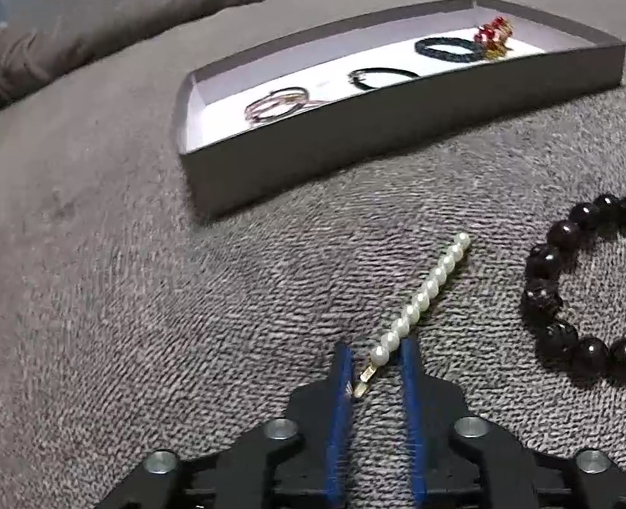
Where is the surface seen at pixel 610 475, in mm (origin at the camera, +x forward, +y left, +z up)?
(49, -52, -42)

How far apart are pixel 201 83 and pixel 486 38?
244mm

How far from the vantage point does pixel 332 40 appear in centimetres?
32.1

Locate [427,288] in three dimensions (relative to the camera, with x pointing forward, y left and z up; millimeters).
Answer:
(126, -37, -11)

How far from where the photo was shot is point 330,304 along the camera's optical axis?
0.13 metres

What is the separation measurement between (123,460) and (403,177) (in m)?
0.16

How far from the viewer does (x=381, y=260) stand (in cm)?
14.1

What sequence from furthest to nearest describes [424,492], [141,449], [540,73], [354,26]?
1. [354,26]
2. [540,73]
3. [141,449]
4. [424,492]

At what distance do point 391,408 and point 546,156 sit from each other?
0.14m

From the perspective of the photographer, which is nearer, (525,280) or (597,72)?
(525,280)

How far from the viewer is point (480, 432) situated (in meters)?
0.07

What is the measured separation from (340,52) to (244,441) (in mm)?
339

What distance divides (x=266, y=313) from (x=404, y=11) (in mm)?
324

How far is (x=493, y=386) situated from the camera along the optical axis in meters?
0.11

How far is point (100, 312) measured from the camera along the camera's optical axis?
15.2 centimetres

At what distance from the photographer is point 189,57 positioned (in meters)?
0.48

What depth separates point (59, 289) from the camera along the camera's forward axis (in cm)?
17.1

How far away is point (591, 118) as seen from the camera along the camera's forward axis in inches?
6.89

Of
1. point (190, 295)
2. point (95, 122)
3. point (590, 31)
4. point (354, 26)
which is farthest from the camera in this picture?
point (95, 122)

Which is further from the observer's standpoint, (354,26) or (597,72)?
(354,26)

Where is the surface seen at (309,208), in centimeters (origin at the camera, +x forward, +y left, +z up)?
(16.8, 0.2, 2.0)

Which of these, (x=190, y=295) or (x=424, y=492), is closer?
(x=424, y=492)

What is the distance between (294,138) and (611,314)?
0.15 m
